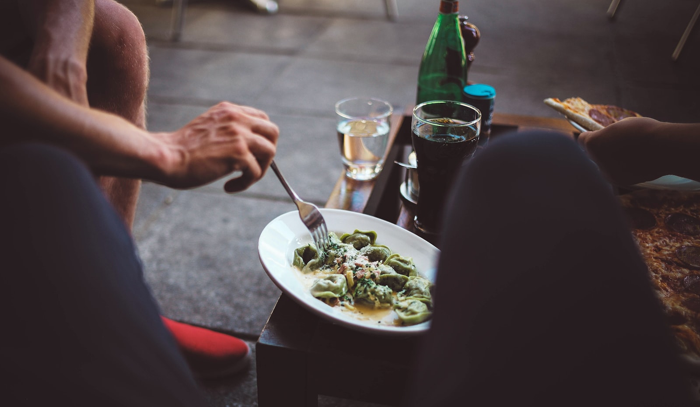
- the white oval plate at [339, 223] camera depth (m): 0.988
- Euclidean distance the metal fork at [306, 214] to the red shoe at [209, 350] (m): 0.367
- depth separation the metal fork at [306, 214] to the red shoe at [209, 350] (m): 0.241
